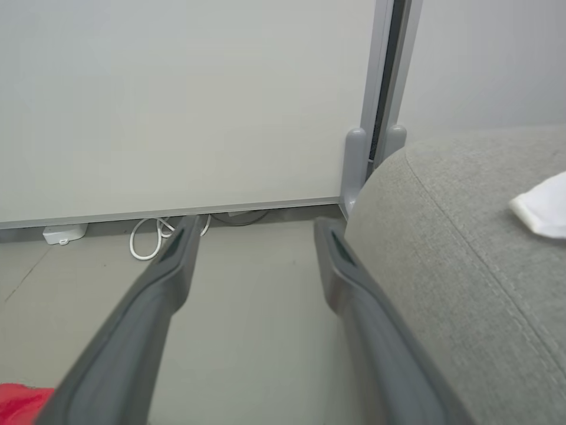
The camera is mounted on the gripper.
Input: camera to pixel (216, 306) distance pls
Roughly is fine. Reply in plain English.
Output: Close to 54 cm.
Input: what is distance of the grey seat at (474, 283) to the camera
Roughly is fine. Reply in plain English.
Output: Its depth is about 18 cm.
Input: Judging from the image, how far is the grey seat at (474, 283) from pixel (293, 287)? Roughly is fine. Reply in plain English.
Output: approx 43 cm
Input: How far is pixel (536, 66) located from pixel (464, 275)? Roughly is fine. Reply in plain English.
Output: ~60 cm
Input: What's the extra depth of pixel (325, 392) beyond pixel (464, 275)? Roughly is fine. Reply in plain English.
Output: Pixel (325, 392) is 24 cm farther back.
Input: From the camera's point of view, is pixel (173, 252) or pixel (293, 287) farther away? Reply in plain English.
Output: Probably pixel (293, 287).
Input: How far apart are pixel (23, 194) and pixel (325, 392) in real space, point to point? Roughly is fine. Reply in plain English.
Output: ~73 cm
